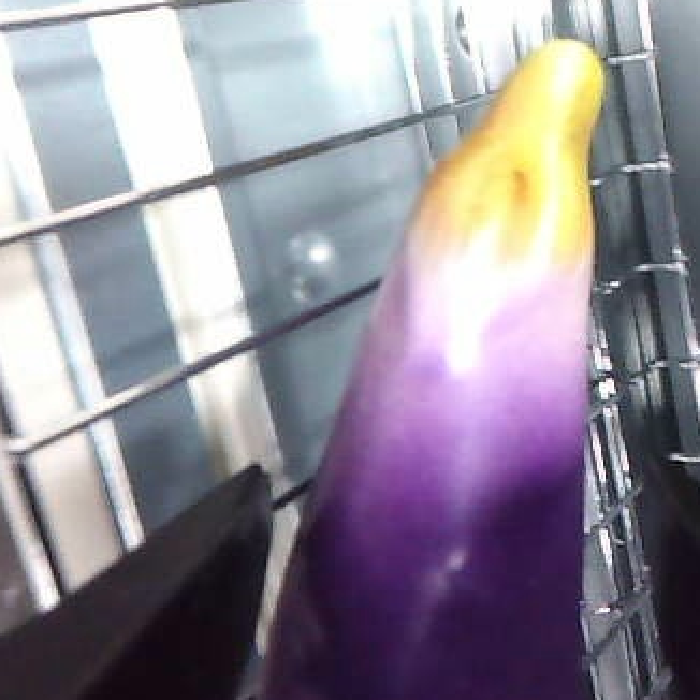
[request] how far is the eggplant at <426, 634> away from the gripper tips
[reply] 0.8 inches
